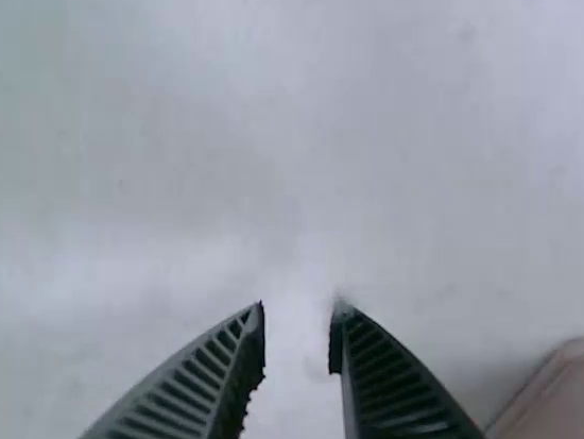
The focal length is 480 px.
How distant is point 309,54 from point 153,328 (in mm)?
91

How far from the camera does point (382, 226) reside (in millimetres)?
141

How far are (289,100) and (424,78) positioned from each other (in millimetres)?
37

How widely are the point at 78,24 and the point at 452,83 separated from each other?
103 millimetres

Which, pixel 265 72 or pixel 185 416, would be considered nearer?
pixel 185 416

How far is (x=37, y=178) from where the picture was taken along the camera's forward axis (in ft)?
0.45

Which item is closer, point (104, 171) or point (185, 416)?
point (185, 416)

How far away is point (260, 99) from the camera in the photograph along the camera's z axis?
0.441 ft

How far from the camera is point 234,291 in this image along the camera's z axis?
0.470ft

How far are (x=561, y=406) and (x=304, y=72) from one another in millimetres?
120

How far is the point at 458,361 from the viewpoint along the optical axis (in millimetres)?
149

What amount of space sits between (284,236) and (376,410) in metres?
0.06

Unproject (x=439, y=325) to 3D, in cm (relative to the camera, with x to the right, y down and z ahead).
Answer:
(4.4, 3.2, 14.7)

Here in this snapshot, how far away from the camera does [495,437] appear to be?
0.15 m

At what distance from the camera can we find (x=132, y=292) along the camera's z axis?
144 millimetres

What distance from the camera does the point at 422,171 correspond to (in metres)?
0.14

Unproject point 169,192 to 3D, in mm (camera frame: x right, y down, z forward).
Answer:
(-36, -8, 141)

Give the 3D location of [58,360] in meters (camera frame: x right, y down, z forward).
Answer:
(-0.071, 0.043, 0.146)

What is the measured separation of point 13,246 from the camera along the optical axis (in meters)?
0.14

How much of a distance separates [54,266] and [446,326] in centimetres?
11.9
